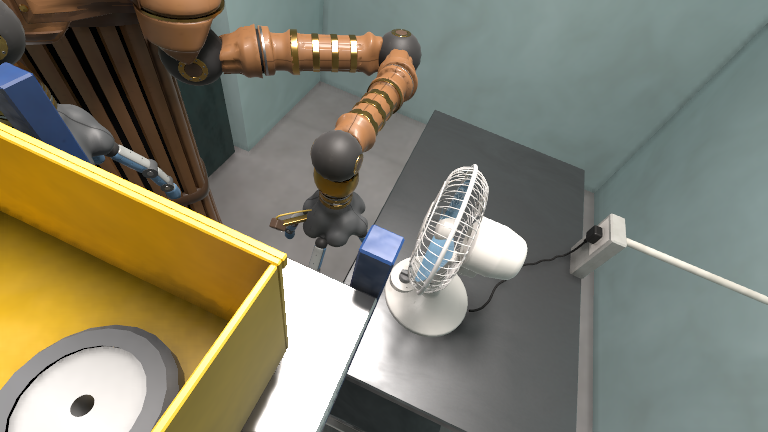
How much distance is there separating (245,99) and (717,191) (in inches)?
104.56

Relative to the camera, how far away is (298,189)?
2.473 meters

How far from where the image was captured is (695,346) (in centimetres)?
151.5

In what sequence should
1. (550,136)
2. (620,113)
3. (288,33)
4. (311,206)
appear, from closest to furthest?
(311,206)
(288,33)
(620,113)
(550,136)

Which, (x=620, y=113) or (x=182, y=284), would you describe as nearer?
(x=182, y=284)

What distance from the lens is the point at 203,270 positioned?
21.7 cm

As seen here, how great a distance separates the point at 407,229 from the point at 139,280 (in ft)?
2.494

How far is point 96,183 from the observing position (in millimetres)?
182

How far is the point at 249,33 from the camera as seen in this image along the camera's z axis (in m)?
0.744

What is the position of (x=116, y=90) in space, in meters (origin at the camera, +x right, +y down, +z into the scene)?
(-0.634, -0.297, 0.847)

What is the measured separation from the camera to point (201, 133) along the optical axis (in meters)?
2.126

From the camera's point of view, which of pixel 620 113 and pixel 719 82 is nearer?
pixel 719 82

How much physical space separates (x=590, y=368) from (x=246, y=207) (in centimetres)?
231.1

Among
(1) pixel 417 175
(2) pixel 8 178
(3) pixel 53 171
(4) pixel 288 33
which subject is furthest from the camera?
(1) pixel 417 175

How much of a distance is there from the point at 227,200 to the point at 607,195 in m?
2.808

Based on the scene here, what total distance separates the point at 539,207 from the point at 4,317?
46.78 inches

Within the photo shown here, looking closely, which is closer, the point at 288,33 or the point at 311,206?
the point at 311,206

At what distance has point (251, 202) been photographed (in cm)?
233.7

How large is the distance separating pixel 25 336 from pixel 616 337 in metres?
2.429

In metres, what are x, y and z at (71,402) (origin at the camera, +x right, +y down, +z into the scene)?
(-0.185, 0.110, 0.211)

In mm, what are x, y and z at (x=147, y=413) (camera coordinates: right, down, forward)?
(-141, 117, 213)

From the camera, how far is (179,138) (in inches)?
41.30

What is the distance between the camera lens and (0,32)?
1.129 ft
